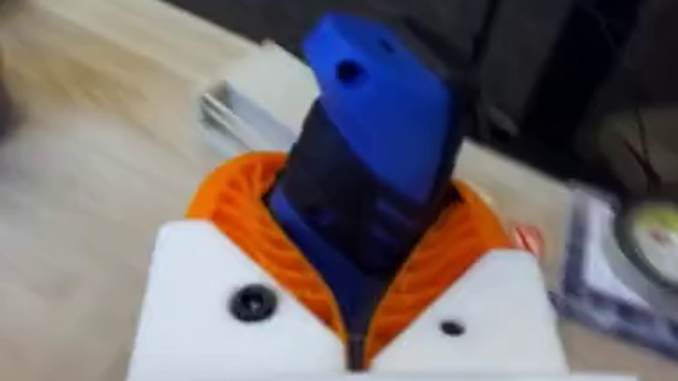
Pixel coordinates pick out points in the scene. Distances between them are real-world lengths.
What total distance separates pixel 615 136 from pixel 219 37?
4.777 ft

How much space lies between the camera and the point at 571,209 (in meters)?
0.632

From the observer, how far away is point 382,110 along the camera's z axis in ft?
0.509

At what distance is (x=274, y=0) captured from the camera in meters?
2.190

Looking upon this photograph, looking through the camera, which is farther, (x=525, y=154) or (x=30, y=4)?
(x=525, y=154)

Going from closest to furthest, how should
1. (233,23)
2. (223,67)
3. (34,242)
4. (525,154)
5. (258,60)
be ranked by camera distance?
1. (34,242)
2. (258,60)
3. (223,67)
4. (525,154)
5. (233,23)

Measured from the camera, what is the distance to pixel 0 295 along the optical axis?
0.536 metres

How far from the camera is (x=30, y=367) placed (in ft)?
1.661

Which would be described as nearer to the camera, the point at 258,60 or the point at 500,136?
the point at 258,60

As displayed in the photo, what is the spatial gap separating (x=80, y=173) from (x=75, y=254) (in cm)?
8.8

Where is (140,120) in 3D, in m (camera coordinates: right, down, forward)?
(-0.204, -0.072, 0.662)

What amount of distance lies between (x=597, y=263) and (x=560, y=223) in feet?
0.251

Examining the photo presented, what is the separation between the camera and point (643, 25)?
2.373 m

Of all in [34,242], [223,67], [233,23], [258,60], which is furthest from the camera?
[233,23]

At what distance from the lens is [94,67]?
2.282 feet

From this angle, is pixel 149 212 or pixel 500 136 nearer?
pixel 149 212

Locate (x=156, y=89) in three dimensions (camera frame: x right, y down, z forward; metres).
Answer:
(-0.196, -0.109, 0.689)

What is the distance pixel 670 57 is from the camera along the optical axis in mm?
2284

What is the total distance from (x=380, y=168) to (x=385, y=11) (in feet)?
7.115

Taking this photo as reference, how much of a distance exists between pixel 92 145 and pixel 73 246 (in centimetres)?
11.4

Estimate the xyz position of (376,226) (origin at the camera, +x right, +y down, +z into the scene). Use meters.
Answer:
(0.010, 0.009, 0.166)

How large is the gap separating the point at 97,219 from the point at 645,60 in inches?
85.36

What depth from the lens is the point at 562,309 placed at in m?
0.564
